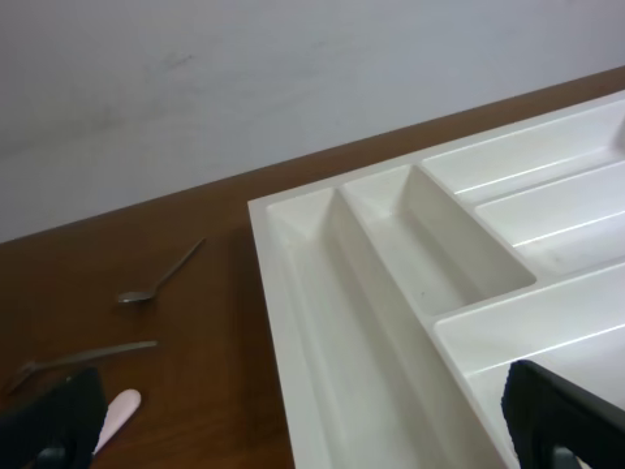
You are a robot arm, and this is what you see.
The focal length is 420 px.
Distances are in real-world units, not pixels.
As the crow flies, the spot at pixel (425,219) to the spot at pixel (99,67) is forty-three centimetres.
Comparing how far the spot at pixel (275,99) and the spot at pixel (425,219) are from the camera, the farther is the spot at pixel (275,99).
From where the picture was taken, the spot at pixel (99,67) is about fifty-two centimetres away.
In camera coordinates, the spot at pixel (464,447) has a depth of twenty-two centimetres.
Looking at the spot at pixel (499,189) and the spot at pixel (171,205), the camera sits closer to the spot at pixel (499,189).
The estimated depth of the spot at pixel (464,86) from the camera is sixty-two centimetres.
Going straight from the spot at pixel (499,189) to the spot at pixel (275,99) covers thirty-one centimetres.
